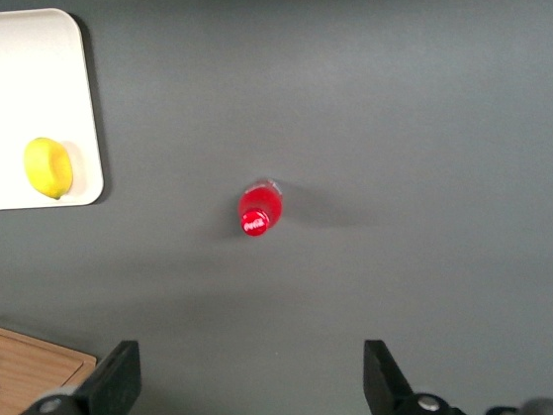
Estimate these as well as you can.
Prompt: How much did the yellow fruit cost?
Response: Can't tell from the photo.

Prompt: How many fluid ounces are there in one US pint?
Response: There are 16 US fluid ounces in one US pint.

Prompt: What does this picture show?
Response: It shows a small red bottle standing on a grey surface, with a yellow fruit on a white tray to the left and a gripper's dark fingers at the bottom.

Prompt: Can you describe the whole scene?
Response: A plain grey surface is seen from above, with a small red bottle near the middle. At the upper left, a yellow fruit sits on a white tray, and part of a brown wooden object shows in the lower left corner. Two dark gripper fingers reach in from the bottom edge.

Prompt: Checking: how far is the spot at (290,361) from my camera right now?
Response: 24 in

